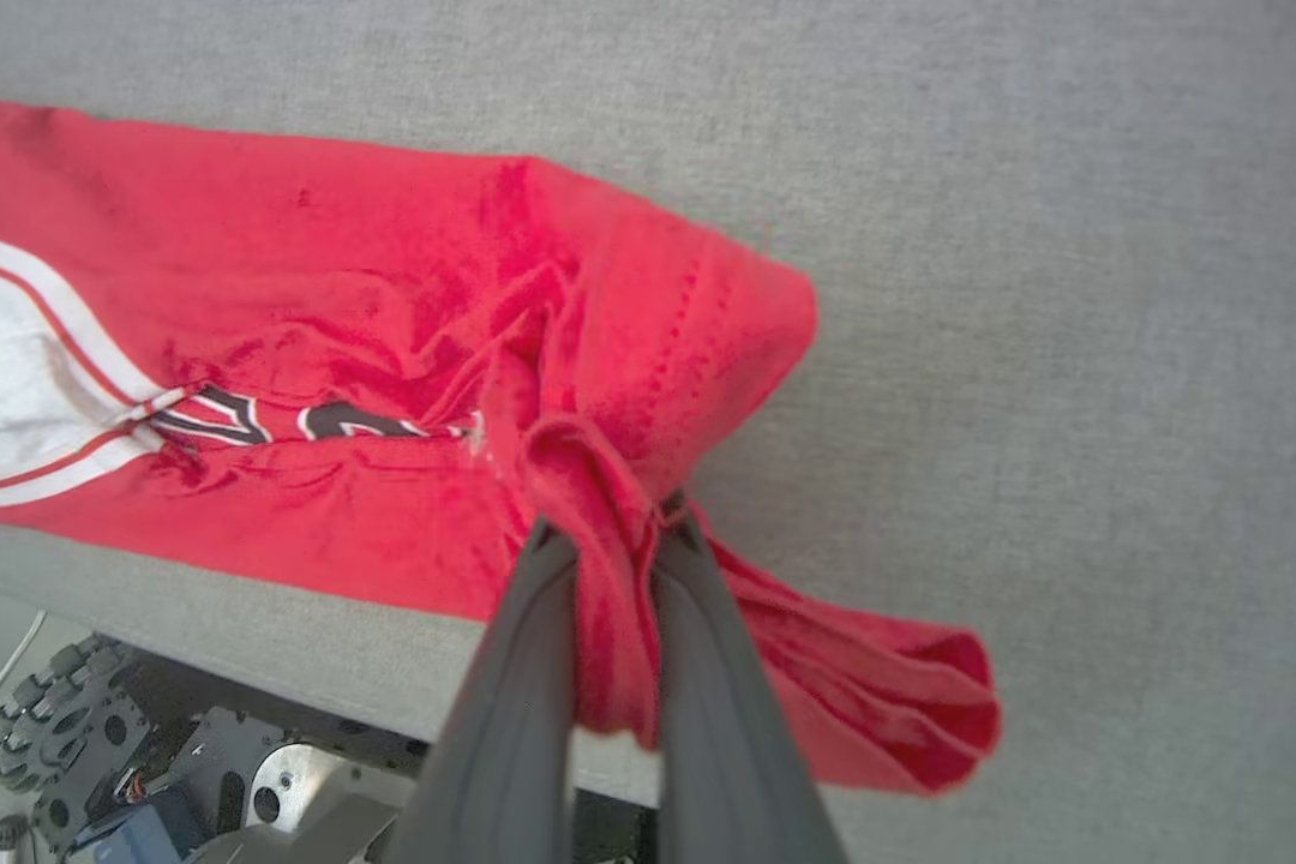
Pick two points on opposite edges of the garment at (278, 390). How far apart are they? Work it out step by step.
Actual span ≈ 16.0 cm
Endpoints: (222, 570), (357, 144)
Span in pixels = √((357 − 222)² + (570 − 144)²) = 447 px
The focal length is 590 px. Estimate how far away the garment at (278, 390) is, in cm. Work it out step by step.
Distance = focal length × actual span ÷ span in pixels = 590 × 16.0 ÷ 447 = 21.1 cm
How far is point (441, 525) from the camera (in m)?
0.19
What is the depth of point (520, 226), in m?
0.18
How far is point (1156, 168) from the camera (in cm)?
15.4
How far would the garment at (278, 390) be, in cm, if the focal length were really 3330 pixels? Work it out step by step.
Distance = focal length × actual span ÷ span in pixels = 3330 × 16.0 ÷ 447 = 119.2 cm
